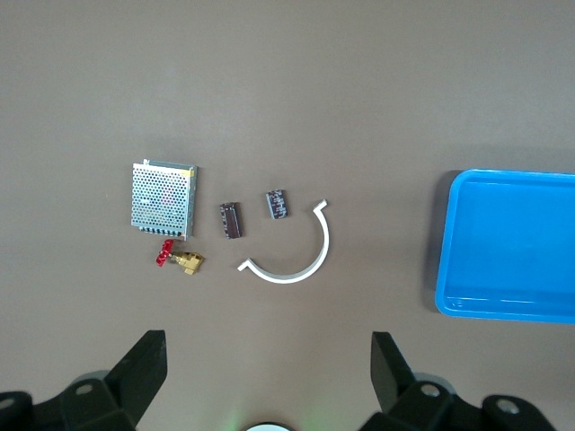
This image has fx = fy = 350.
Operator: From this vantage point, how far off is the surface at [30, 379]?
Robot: approx. 71.6cm
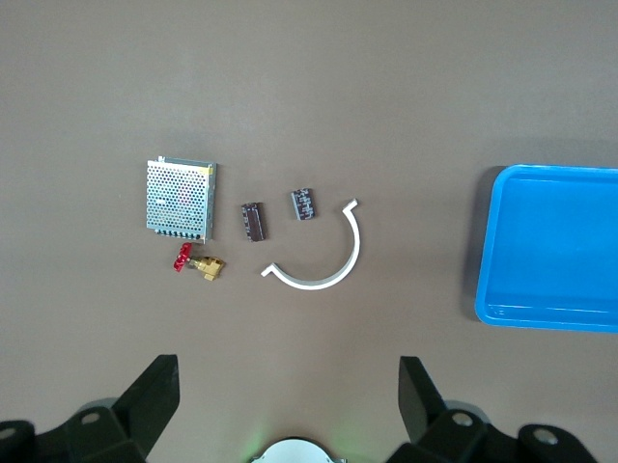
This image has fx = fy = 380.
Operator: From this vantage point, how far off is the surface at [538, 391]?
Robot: approx. 67.4cm
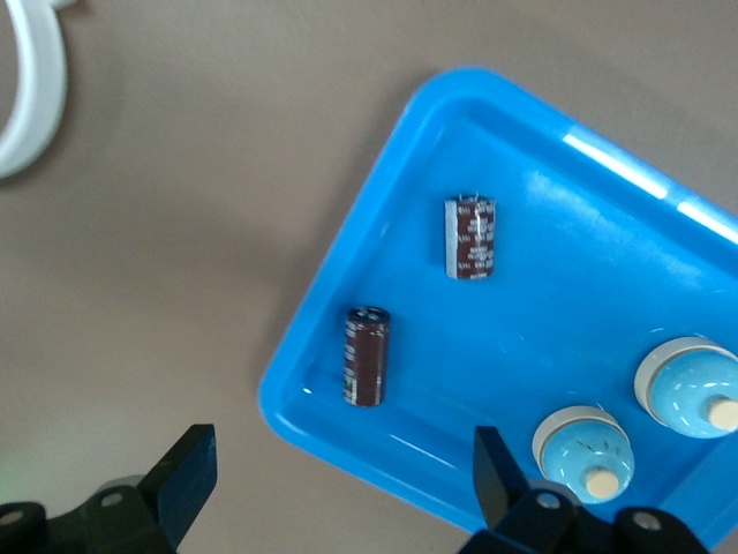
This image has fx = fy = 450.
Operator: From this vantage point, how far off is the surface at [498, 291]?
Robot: approx. 29.5cm
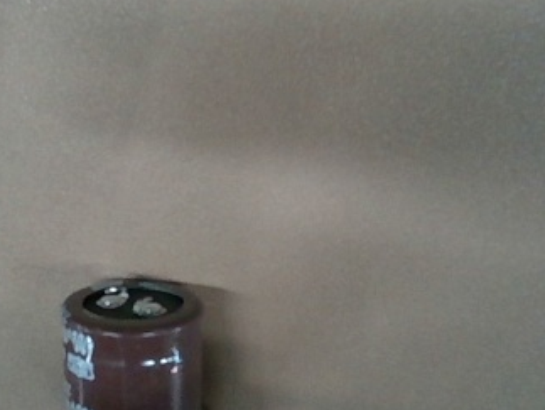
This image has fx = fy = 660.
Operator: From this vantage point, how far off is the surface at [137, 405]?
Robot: approx. 12.7cm
